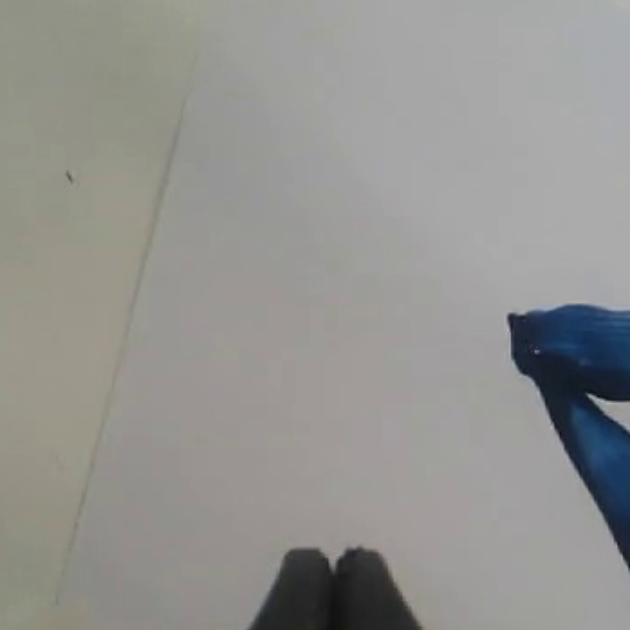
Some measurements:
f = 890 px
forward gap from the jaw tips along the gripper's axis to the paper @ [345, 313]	4.6 inches
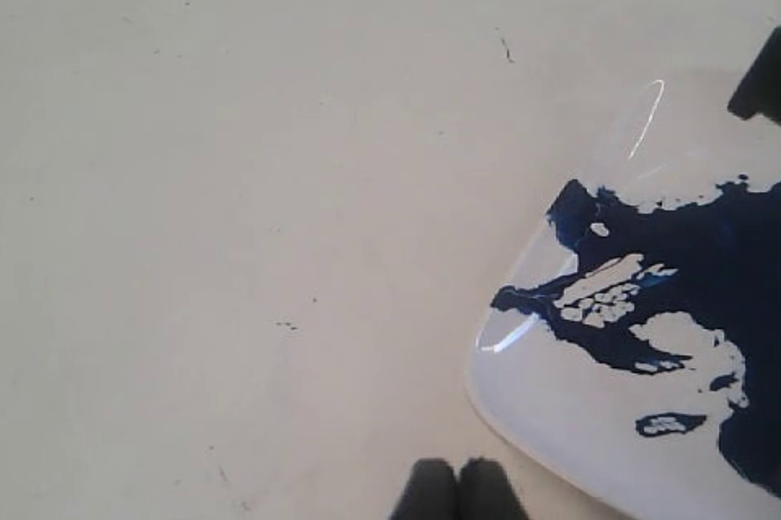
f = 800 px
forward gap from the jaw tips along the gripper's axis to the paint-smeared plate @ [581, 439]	5.3 inches
